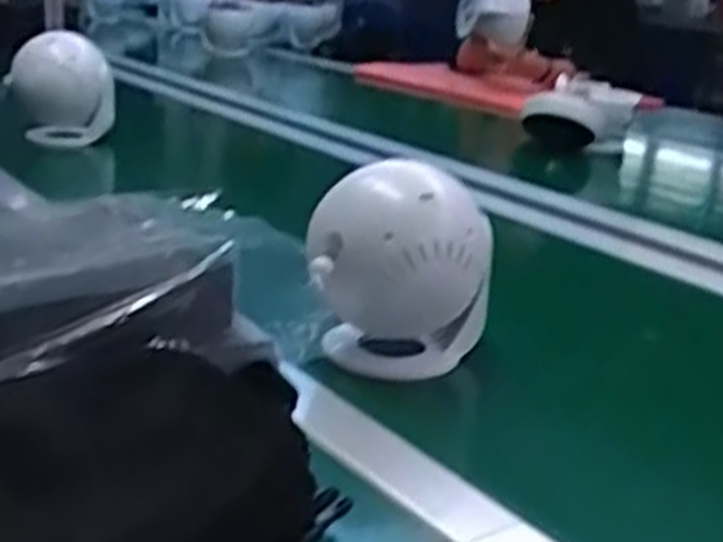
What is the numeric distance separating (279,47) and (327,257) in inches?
65.79

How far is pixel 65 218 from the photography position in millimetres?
579

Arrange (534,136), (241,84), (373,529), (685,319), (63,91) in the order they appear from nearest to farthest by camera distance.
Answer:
(373,529) → (685,319) → (63,91) → (534,136) → (241,84)

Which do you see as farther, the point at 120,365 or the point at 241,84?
the point at 241,84

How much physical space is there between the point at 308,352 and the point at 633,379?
0.392 metres

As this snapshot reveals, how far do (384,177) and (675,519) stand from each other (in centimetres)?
45.2

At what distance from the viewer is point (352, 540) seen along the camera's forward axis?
0.486 metres

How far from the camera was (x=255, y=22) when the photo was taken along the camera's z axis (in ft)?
6.903

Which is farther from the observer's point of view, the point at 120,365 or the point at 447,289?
the point at 447,289

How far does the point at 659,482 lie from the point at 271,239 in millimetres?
513

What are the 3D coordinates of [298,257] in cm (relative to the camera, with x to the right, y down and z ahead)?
(-3.5, -0.8, 57.1)

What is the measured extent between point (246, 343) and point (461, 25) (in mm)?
1265

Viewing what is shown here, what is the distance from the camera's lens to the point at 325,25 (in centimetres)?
234.8

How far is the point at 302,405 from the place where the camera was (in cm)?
55.3

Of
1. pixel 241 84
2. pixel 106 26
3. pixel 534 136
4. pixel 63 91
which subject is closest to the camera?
pixel 63 91

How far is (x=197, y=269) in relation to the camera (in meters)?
0.520

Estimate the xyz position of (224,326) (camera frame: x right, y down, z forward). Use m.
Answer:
(-0.072, 0.029, 0.542)

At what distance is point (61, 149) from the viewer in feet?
4.263

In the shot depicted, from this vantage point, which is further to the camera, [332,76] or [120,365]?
[332,76]

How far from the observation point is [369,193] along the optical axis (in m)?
0.623

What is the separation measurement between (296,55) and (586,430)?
59.28 inches

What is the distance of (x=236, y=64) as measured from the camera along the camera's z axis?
2096mm

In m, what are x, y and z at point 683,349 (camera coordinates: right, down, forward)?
(0.271, 0.066, 0.850)
